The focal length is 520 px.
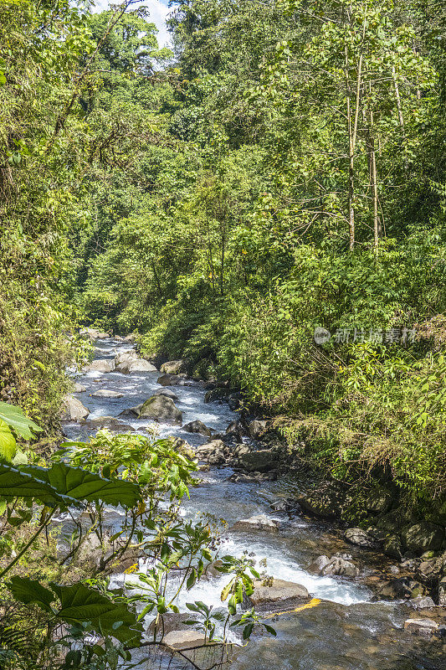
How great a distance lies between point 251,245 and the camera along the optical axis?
8.49 metres

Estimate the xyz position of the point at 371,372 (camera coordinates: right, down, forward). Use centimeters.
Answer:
(206, 52, 718)

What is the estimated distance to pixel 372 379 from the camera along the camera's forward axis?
24.5ft

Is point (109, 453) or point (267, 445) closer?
point (109, 453)

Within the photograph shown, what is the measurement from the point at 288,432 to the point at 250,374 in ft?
15.0

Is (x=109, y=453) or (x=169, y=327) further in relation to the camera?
(x=169, y=327)

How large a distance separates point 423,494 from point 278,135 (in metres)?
12.3

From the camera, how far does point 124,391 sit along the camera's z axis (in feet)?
57.2

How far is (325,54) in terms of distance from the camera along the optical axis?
8.67 meters

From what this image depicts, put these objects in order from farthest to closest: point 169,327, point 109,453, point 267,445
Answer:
point 169,327 → point 267,445 → point 109,453

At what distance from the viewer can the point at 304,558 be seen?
731 centimetres

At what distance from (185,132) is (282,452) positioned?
28.4 metres

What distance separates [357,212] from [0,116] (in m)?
6.26

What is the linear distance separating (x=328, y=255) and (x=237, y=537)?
4.78 metres

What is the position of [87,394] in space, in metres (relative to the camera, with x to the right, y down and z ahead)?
(-4.32, 1.91, 16.55)

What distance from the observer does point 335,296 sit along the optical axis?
27.5ft

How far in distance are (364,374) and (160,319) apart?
1770 cm

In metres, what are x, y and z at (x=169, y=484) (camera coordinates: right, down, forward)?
(-0.25, 0.70, 2.43)

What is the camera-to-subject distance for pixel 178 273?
2295 centimetres

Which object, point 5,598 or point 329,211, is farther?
point 329,211

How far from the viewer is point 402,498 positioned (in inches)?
291

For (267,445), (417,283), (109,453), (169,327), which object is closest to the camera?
(109,453)

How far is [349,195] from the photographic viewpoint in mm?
8742
